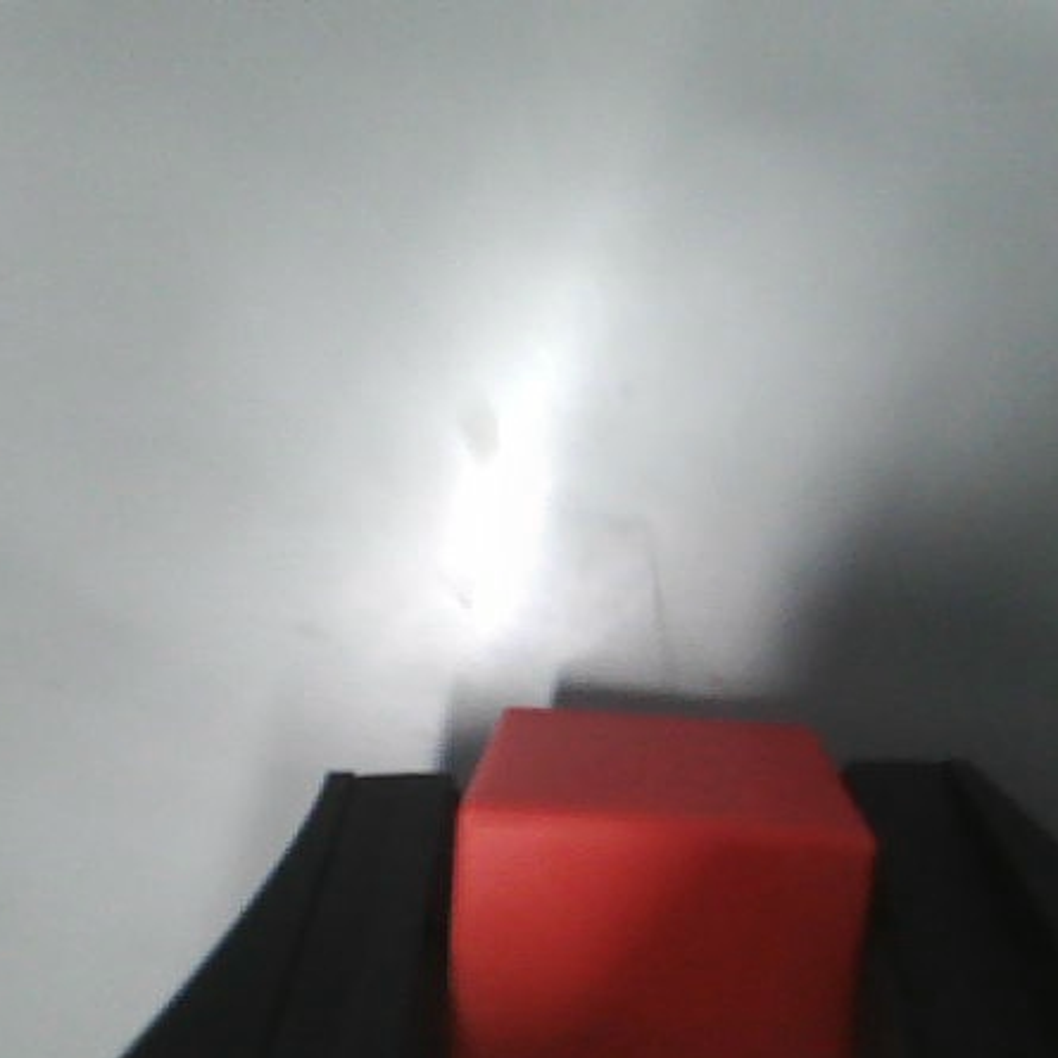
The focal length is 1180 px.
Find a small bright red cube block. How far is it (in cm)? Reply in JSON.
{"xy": [659, 897], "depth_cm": 9.3}
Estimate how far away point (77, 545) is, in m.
0.15
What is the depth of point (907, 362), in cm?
14.0
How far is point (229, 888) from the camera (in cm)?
15.2
